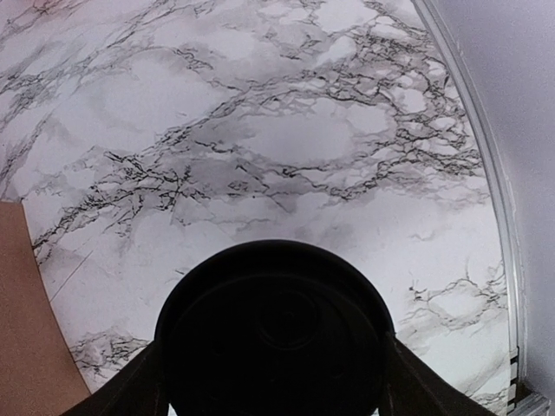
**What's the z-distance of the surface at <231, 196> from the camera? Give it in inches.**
8 in

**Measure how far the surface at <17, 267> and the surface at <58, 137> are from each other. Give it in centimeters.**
12 cm

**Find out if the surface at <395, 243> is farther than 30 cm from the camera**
No

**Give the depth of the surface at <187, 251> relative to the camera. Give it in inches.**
8 in

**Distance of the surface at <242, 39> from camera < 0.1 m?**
No

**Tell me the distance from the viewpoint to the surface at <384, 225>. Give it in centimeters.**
21 cm

